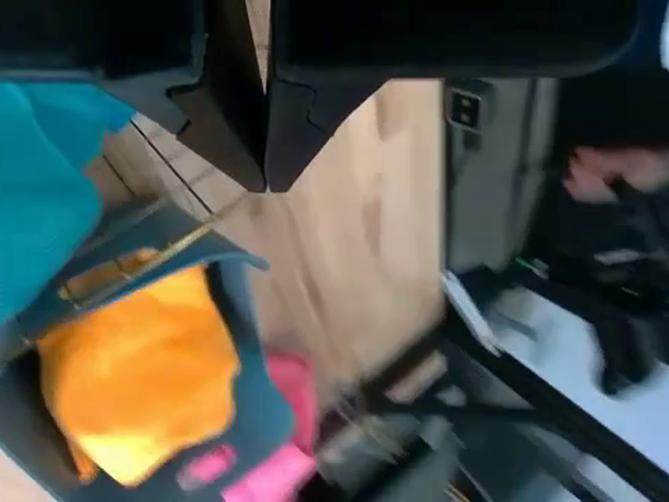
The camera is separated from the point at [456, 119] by 52 centimetres.
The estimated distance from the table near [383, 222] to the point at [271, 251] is 17 centimetres.
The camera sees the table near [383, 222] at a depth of 57 centimetres.
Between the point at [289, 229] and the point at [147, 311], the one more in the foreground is the point at [147, 311].
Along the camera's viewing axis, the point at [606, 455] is 63 centimetres out.
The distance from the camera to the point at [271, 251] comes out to 47 centimetres.
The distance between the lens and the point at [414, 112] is 50 centimetres.
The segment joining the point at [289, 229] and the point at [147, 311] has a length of 18 centimetres.
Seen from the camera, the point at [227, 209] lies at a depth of 38 centimetres.
